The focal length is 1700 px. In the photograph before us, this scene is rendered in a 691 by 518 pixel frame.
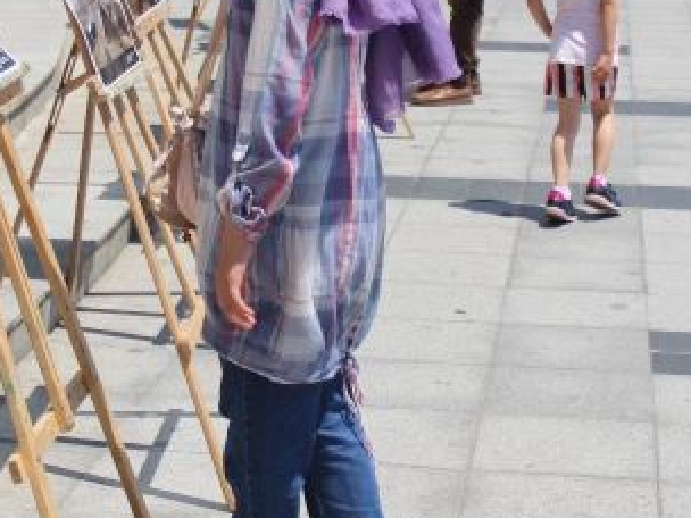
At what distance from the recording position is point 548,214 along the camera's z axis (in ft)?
24.7

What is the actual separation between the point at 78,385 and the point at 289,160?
4.17 feet

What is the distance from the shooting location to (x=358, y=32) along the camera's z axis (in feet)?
11.1

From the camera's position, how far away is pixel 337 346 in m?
3.52

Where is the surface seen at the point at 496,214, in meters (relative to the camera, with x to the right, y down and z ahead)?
(0.68, -0.20, 7.73)

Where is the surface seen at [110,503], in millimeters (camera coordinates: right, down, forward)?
(-644, 666, 4688)

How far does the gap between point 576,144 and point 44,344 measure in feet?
18.7

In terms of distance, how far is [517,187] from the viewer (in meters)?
8.24

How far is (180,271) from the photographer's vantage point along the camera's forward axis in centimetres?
515

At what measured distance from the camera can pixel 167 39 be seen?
20.0 feet

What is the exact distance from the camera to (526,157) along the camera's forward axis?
8.85 m

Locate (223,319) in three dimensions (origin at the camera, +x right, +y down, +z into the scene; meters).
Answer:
(-0.25, 0.12, 3.45)

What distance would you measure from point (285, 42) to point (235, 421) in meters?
0.86

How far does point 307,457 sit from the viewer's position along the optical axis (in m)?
3.64

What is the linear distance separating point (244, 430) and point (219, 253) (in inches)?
17.6

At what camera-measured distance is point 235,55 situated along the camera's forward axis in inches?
135

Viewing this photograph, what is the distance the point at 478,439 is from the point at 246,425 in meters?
1.64

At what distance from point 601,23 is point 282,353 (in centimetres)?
428
